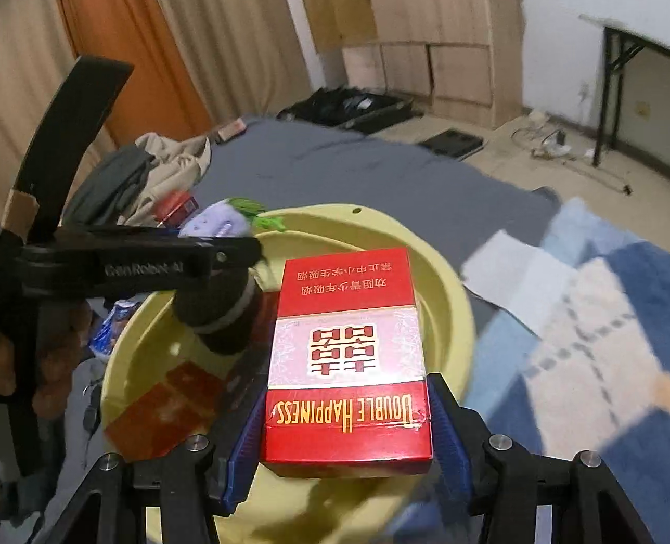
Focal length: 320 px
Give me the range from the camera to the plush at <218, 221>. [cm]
approx. 16.2 cm
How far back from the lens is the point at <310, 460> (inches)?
approx. 3.5 in
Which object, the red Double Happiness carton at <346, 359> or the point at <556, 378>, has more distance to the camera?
the point at <556, 378>
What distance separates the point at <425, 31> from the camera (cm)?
approx. 146.2 cm
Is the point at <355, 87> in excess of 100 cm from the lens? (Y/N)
Y
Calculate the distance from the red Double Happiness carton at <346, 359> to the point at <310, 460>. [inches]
approx. 1.5 in
